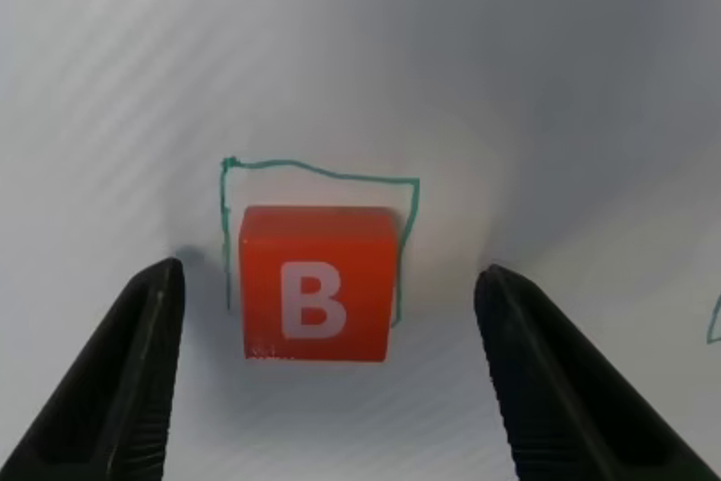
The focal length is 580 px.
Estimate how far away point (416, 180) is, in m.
0.116
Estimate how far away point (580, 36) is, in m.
0.101
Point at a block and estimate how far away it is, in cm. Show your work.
Location: (316, 252)
Edges: (241, 283), (393, 283)
Size in pixels = 393 − 241 = 152 px
Actual size ≈ 3.0 cm
Depth = focal length × actual size / size in pixels = 580 × 3.0 / 152 = 11.4 cm
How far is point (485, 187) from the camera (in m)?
0.116
